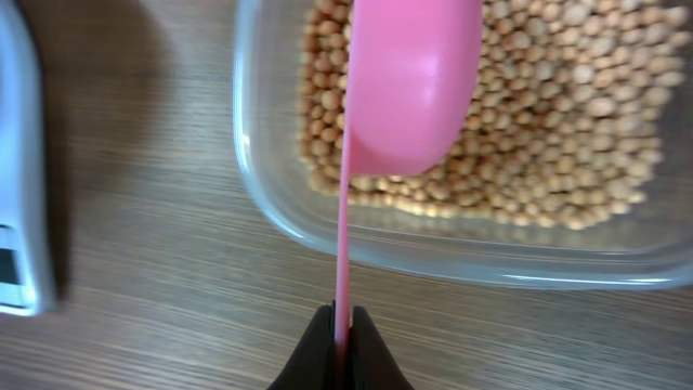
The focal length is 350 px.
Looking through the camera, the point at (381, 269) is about 0.186 m away.
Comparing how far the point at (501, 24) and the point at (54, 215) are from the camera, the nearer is the point at (501, 24).
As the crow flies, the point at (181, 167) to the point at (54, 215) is 0.098 m.
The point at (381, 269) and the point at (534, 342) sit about 0.084 m from each other.
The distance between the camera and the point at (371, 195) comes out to 0.152 m.
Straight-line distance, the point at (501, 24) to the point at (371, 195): 0.083 m.
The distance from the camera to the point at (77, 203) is 0.219 m.
